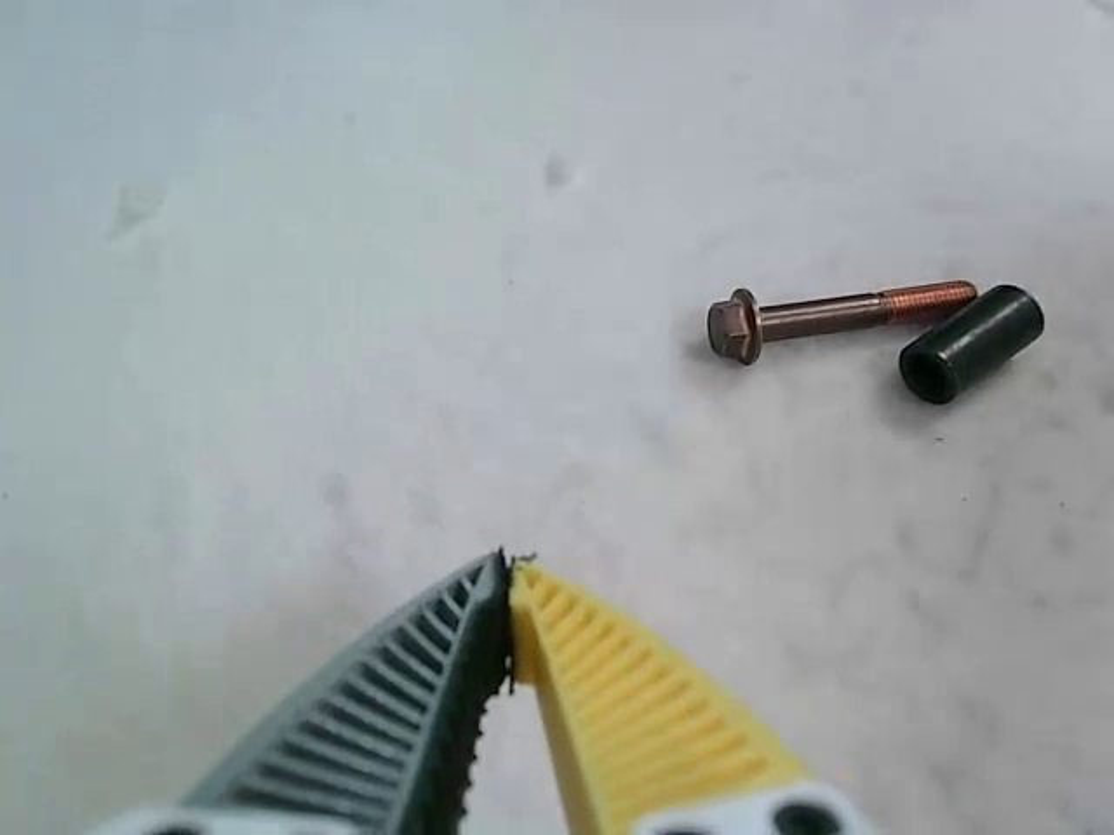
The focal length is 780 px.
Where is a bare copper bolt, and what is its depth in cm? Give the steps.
Position in the image: (740, 326)
Edges: (707, 328), (935, 320)
Size in the image = √((935 - 707)² + (328 - 320)²) = 228 px
True size ≈ 6.4 cm
Distance from the camera = focal length · true size / size in the image = 780 · 6.4 / 228 = 21.9 cm
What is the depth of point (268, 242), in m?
0.255
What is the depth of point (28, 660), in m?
0.190
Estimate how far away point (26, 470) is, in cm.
21.8
